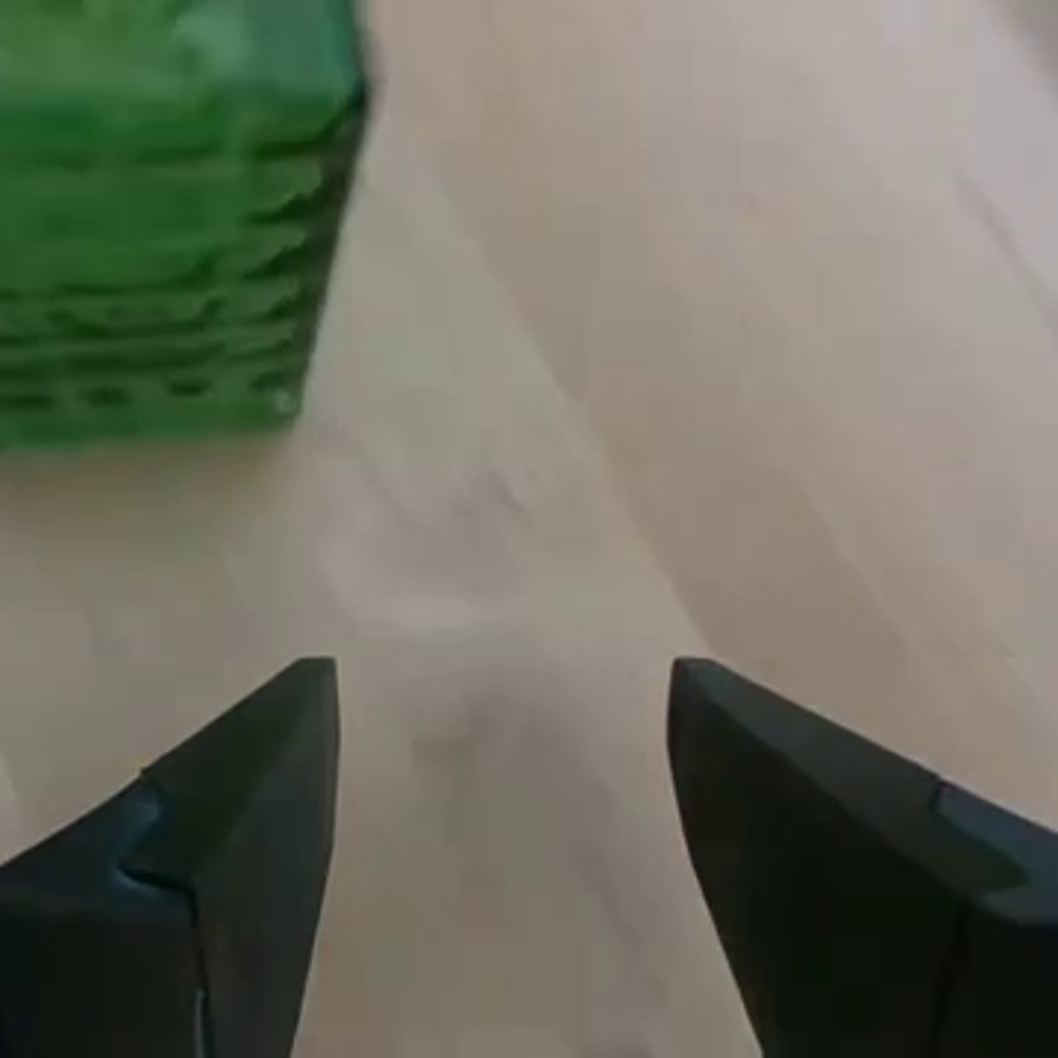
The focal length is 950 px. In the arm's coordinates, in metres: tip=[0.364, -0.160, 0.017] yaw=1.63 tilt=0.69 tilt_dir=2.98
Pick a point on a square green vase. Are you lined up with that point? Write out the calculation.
Square green vase: pixel (30, 180)
Where the gripper would land, going straight down: (463, 719)
Offset right in the image ≈ -0.049 m
Offset up in the image ≈ 0.034 m
Image right, in the arm's axes = (cos(yaw), sin(yaw)) = (cos(1.63), sin(1.63)) = (-0.059, 0.998)
Image up, in the arm's axes = (-sin(yaw), cos(yaw)) = (-0.998, -0.059)
Move = offset right · image right + offset up · image up = -0.049 · (-0.059, 0.998) + 0.034 · (-0.998, -0.059) = (-0.031, -0.051) m
Target = tip + move = (0.364, -0.160) + (-0.031, -0.051) = (0.333, -0.211) m
Length of the move = √((-0.031)² + (-0.051)²) = 0.060 m
Lined up (within 0.02 m)? 0.060 ≥ 0.02, so no
